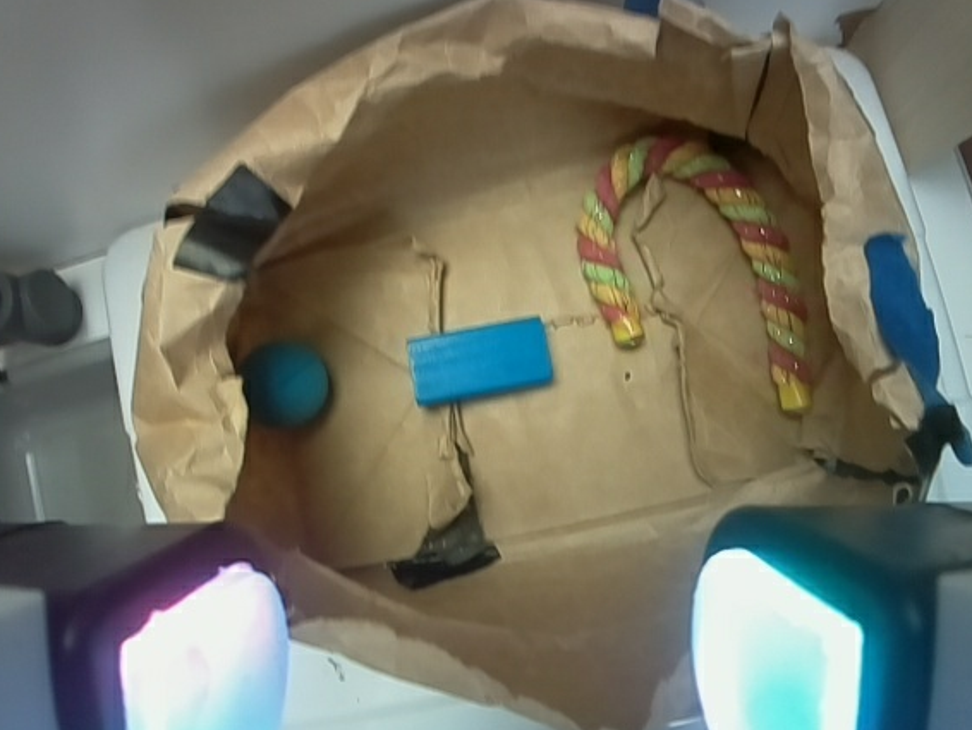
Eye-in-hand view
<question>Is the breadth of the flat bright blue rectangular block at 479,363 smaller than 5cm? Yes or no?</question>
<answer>Yes.</answer>
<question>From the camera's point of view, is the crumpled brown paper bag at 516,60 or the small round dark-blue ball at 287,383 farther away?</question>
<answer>The small round dark-blue ball.</answer>
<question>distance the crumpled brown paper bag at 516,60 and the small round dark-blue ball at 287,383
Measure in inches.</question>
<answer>6.5in.</answer>
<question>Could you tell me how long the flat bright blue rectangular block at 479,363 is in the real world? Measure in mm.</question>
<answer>64mm.</answer>
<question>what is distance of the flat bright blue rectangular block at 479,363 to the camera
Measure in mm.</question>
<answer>255mm.</answer>
